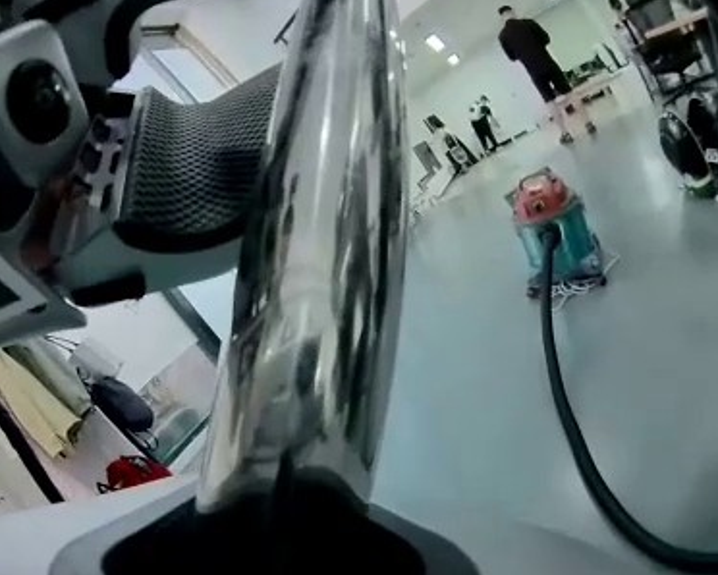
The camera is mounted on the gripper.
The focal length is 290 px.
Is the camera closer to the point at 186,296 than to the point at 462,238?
Yes.
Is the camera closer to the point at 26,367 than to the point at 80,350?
Yes.
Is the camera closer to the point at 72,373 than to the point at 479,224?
Yes.
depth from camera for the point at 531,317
1.27 m.
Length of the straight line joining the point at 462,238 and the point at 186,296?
2.52 m.
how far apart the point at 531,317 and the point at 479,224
1.79 m.
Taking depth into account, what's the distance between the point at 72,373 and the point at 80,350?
0.21 m.
